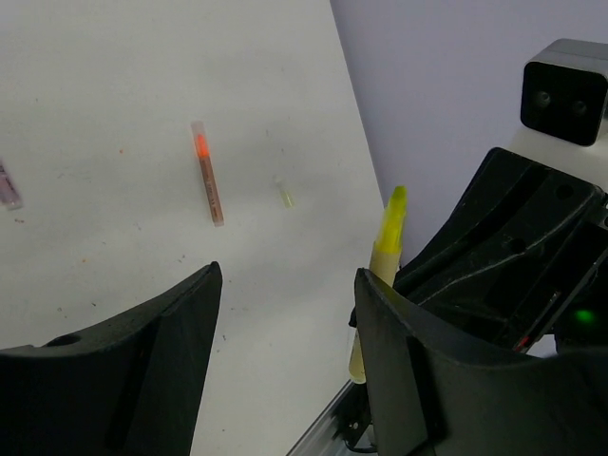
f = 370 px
Query: How far is it from the red pen at (207, 177) over to the spot at (128, 294)?
Result: 15.3 cm
Query: Nearer to camera: the tiny pale-green stub at (286, 195), or the red pen at (207, 177)?
Result: The red pen
Query: Tell me how much more distant the spot at (149, 17) is than the spot at (509, 346).
Result: 20.9 cm
Query: What depth would a depth sensor at the camera report for the spot at (45, 286)?
Result: 29.1 cm
Query: Depth reading at the spot at (128, 294)?
Result: 34.2 cm
